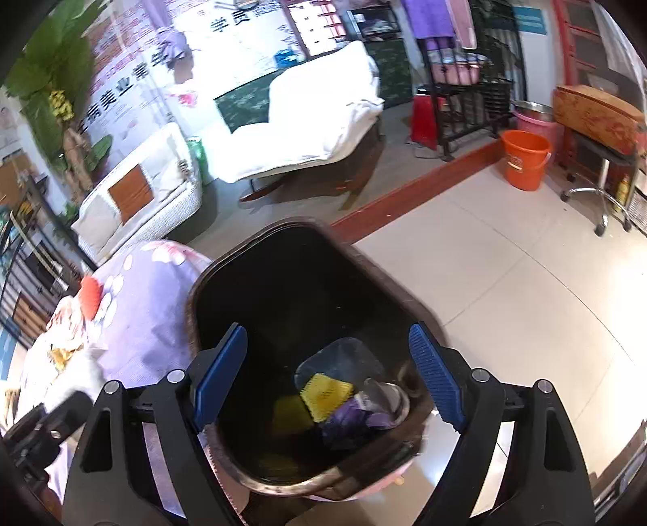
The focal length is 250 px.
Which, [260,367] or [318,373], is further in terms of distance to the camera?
[318,373]

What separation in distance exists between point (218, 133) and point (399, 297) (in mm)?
2581

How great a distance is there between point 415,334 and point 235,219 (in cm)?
148.4

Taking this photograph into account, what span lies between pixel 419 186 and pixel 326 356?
0.947 metres

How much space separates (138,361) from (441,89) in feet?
4.664

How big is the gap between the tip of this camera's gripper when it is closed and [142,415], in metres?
0.100

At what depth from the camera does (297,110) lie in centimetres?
141.9

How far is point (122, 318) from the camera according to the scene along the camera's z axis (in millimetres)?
253

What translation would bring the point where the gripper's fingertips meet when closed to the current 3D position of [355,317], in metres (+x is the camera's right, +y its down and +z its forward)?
(0.044, 0.057, 0.281)

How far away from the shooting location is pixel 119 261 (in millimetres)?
375

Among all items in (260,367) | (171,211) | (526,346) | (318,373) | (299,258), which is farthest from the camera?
(171,211)

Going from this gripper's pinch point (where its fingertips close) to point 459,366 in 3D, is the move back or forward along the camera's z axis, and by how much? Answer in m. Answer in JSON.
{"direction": "back", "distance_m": 0.052}

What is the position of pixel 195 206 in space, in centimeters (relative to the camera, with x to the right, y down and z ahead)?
(-76.2, -31.2, 125.9)

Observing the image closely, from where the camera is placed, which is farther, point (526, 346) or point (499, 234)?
point (499, 234)

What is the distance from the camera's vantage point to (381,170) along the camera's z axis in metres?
1.245

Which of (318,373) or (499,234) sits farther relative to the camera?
(499,234)

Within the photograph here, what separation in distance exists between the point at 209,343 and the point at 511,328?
2.770ft

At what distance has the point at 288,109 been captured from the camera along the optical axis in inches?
57.02

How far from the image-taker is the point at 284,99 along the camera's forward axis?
1.453 meters

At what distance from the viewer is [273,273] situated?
0.359m

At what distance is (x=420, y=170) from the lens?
3.760 ft

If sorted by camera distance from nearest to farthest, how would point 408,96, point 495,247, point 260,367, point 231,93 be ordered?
point 260,367
point 495,247
point 231,93
point 408,96

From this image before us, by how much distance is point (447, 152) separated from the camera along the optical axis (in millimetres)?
1119

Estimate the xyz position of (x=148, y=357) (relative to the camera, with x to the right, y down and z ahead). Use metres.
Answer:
(-0.184, 0.098, 0.191)

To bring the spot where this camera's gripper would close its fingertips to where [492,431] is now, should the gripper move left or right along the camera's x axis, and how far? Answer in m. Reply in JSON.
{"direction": "right", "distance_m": 0.045}

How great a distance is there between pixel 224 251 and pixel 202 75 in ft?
6.236

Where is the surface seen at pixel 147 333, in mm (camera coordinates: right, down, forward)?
(-201, 80, 215)
